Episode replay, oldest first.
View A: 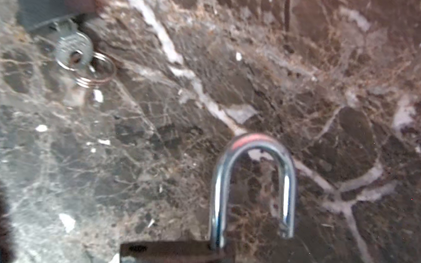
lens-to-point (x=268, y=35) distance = 6 inches.
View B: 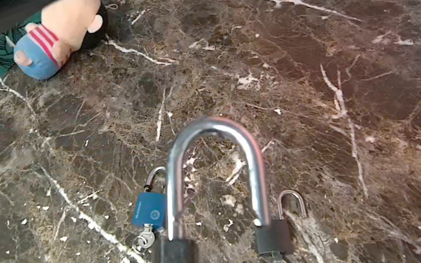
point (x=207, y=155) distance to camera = 16 inches.
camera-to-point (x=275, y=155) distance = 15 inches.
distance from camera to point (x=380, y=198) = 14 inches.
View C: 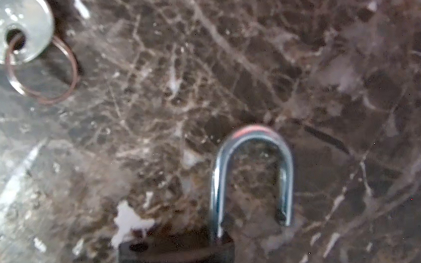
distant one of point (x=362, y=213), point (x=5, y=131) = Point (x=362, y=213).
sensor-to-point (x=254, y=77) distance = 4 inches.
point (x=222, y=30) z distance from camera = 4 inches.
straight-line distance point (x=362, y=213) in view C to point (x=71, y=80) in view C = 4 inches.
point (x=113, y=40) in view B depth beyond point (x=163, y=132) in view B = 5 inches.
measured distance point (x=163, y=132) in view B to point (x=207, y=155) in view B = 3 inches.
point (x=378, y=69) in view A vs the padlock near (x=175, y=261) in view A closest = The padlock near (x=175, y=261) in view A.
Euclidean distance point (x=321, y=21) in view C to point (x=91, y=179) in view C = 3 inches.
